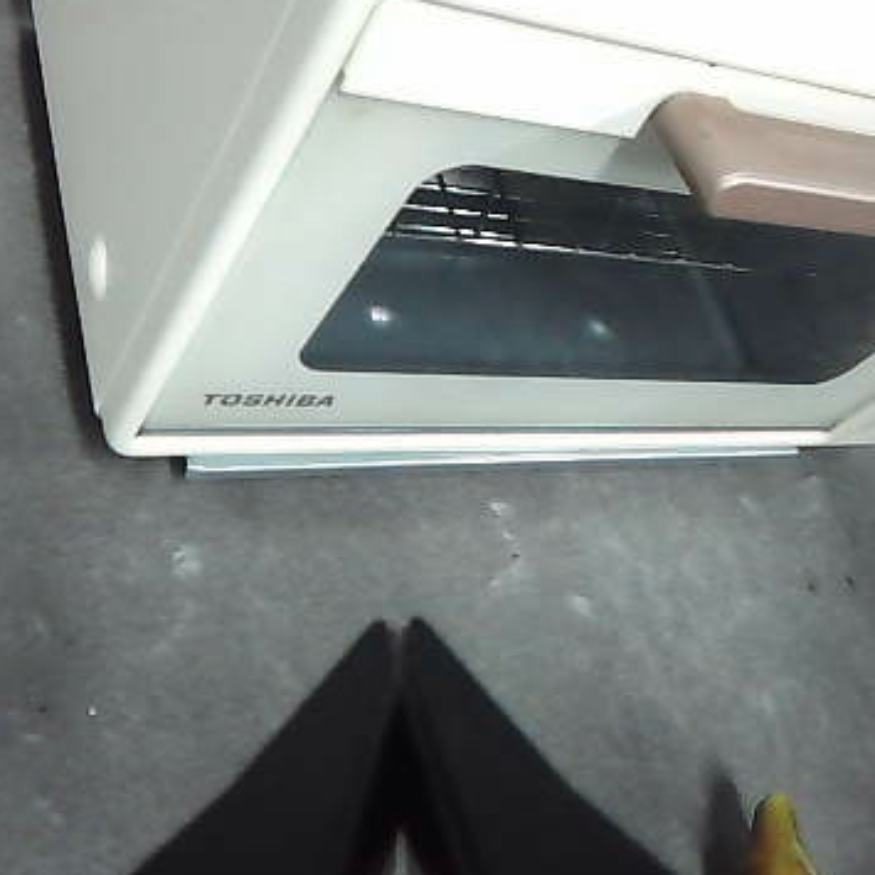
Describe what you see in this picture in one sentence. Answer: A white Toshiba toaster oven with a brownish handle sits on a mottled grey surface, with the black gripper jaws in front of it and part of a yellow object at the bottom right.
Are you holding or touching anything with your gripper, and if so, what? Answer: No, my gripper doesn't appear to be holding or touching anything.
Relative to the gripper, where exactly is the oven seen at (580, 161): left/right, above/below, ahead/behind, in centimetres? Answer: 4.0 cm to the right, 2.9 cm up and 15.2 cm forward, gripper frame.
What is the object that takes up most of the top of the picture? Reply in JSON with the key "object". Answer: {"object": "toaster oven"}
